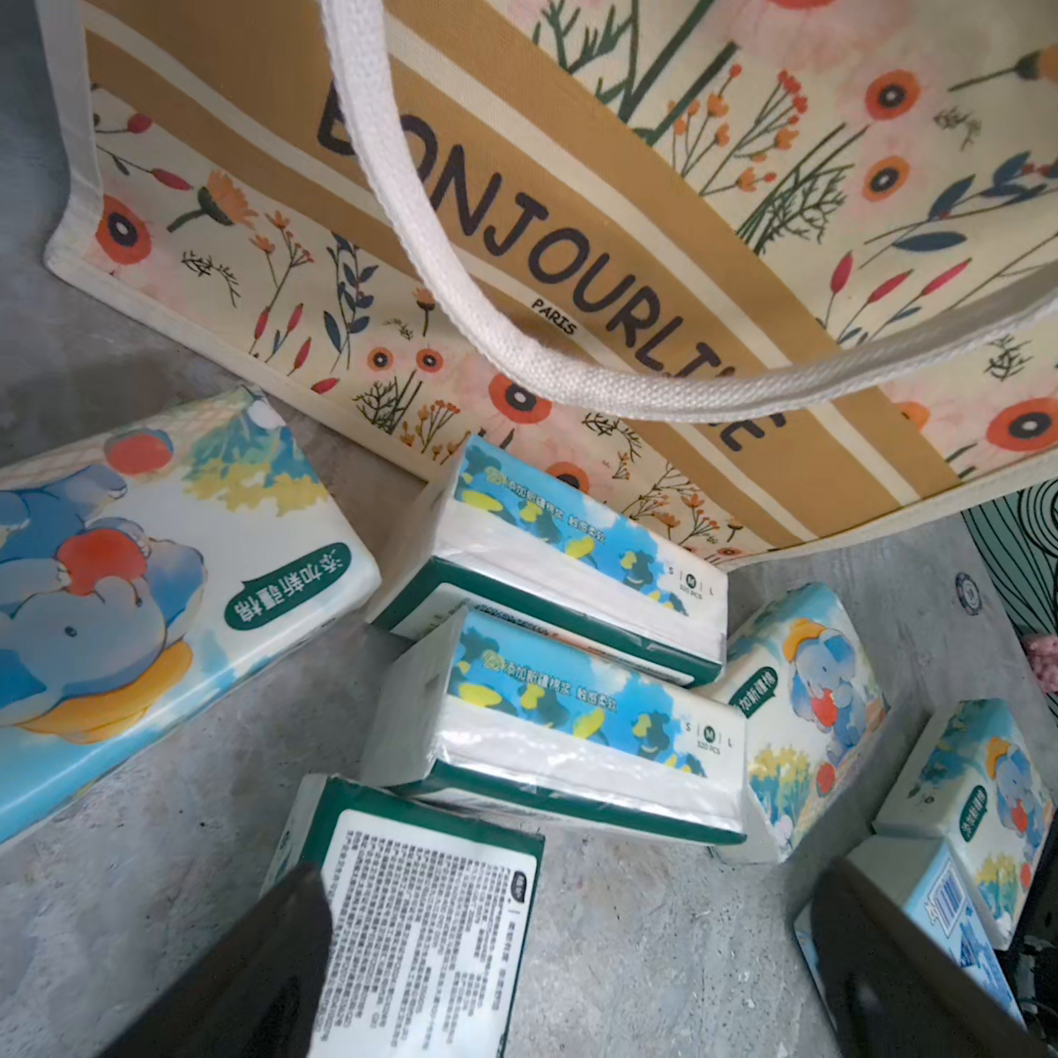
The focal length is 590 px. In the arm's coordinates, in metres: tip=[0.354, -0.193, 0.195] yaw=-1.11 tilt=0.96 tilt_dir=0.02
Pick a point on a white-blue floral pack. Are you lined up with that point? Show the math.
White-blue floral pack: at (3, 629)
Where the gripper would land, going straight down: (370, 829)
Offset right in the image ~ -0.107 m
Offset up in the image ~ 0.051 m
Image right, in the arm's axes = (cos(yaw), sin(yaw)) = (cos(-1.11), sin(-1.11)) = (0.445, -0.896)
Image up, in the arm's axes = (-sin(yaw), cos(yaw)) = (0.896, 0.445)
Move = offset right * image right + offset up * image up = -0.107 * (0.445, -0.896) + 0.051 * (0.896, 0.445) = (-0.002, 0.119) m
Target = tip + move = (0.354, -0.193) + (-0.002, 0.119) = (0.352, -0.074) m
Length of the move = sqrt((-0.002)**2 + 0.119**2) = 0.119 m
Lined up (within 0.02 m)? 0.119 >= 0.02, so no
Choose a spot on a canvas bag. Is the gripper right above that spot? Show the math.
Canvas bag: at (991, 240)
Where the gripper would land, going straight down: (370, 829)
Offset right in the image ~ 0.126 m
Offset up in the image ~ 0.157 m
Image right, in the arm's axes = (cos(yaw), sin(yaw)) = (cos(-1.11), sin(-1.11)) = (0.445, -0.896)
Image up, in the arm's axes = (-sin(yaw), cos(yaw)) = (0.896, 0.445)
Move = offset right * image right + offset up * image up = 0.126 * (0.445, -0.896) + 0.157 * (0.896, 0.445) = (0.197, -0.043) m
Target = tip + move = (0.354, -0.193) + (0.197, -0.043) = (0.551, -0.236) m
Length of the move = sqrt(0.197**2 + (-0.043)**2) = 0.202 m
Lined up (within 0.02 m)? 0.202 >= 0.02, so no
